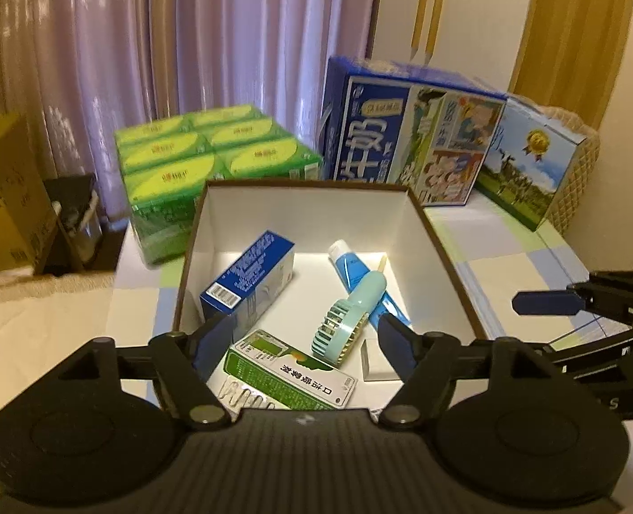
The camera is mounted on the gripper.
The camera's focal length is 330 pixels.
For this image, is the camera closer to the green packs at pixel 206,164 or not, when compared with the blister strip at pixel 242,396? Return a boolean.
False
Camera-to-milk case at pixel 407,133 range?
448 millimetres
i need the depth for pixel 116,251
1372 millimetres
Straight-line distance, the box at pixel 443,262 to pixel 281,302?
194 millimetres
Find the depth of the box at pixel 443,262.
318 millimetres
Give me the range from the camera to pixel 515,288.
458 millimetres
